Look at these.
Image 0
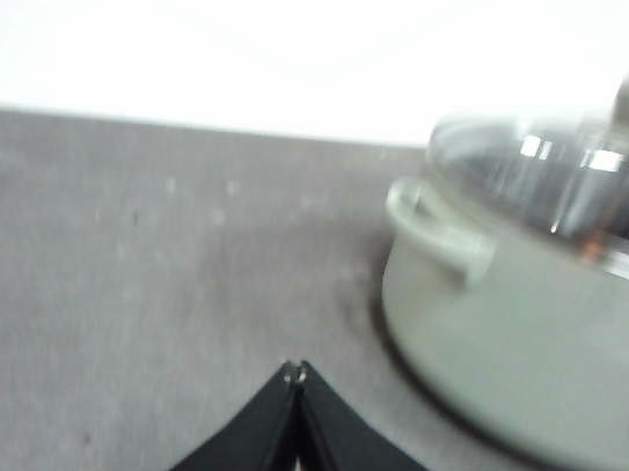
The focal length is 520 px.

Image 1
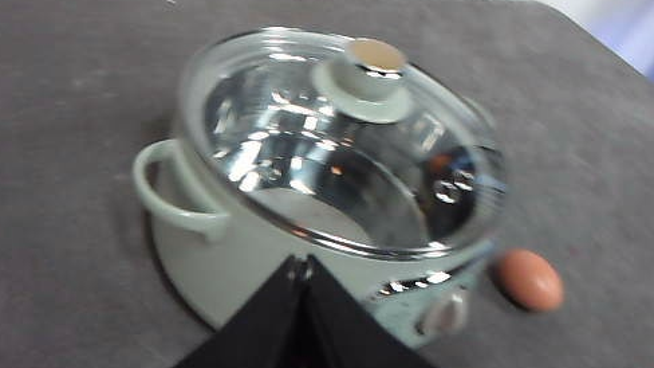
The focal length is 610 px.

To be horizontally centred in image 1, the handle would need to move right.
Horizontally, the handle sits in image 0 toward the right.
